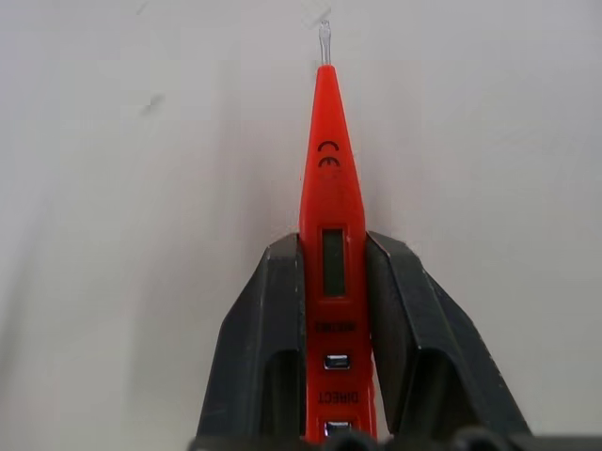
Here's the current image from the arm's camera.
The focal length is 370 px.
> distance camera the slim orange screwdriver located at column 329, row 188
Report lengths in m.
Around 0.088m.
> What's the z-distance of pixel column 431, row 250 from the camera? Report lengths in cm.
Around 10.5cm.
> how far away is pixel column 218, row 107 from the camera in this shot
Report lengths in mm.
Around 132mm.
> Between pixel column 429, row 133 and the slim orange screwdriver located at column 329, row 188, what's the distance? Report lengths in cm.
Around 6.0cm.
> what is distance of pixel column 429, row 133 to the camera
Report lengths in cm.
Around 12.9cm.
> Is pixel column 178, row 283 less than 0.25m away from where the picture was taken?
Yes.
